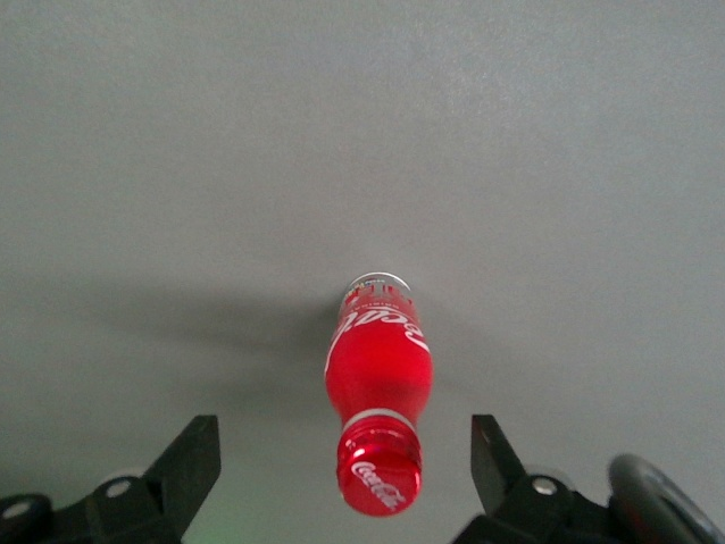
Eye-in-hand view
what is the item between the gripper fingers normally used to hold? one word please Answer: drink
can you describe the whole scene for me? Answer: a red coca-cola bottle with a red cap sits on a plain grey surface, casting a soft shadow to the left. two black gripper fingers come in from the bottom corners, and a dark curved tube or cable is visible at the lower right. nothing else is on the surface.
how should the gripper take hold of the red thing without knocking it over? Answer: grip gently around its middle
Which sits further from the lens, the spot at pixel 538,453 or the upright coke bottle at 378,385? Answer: the spot at pixel 538,453
